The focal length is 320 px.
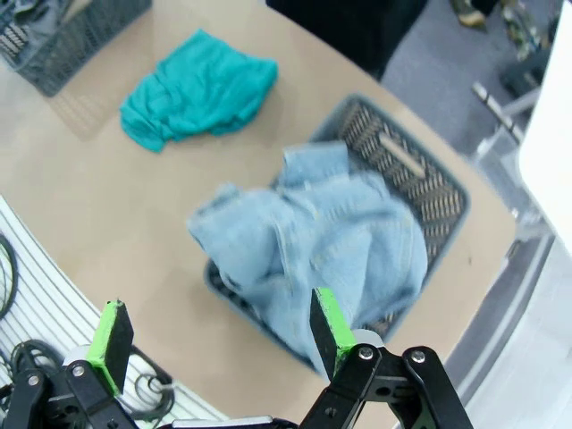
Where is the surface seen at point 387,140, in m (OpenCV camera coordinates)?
(0.139, -0.111, 0.425)

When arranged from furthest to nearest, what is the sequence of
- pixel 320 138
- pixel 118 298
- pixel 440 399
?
pixel 118 298
pixel 320 138
pixel 440 399

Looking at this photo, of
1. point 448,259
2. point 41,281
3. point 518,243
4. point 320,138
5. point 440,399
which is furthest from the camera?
point 518,243

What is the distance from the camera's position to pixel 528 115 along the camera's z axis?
1632 mm

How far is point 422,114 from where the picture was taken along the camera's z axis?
1.523 m

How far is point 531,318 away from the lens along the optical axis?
1.322 metres

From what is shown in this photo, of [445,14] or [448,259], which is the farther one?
[445,14]

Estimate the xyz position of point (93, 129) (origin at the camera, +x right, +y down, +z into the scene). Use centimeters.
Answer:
(-32.5, -15.6, 46.7)

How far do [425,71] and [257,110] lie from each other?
1523 millimetres

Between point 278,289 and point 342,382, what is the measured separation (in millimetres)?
236

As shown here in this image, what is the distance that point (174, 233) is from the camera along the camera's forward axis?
46.4cm

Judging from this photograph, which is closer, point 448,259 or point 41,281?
point 448,259

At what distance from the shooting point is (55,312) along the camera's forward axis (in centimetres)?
54.7

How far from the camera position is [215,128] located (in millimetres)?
478

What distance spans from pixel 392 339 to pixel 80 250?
20.33 inches

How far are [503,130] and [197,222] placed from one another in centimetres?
177.1

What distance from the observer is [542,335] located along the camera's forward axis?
116.4 cm

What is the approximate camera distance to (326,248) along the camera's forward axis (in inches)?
12.96

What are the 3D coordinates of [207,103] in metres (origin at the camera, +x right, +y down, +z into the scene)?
(-0.120, -0.182, 0.468)

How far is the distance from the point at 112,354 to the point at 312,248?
23.0cm

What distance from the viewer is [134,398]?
1.791 feet

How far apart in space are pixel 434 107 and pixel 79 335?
70.14 inches

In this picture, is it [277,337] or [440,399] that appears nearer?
[440,399]
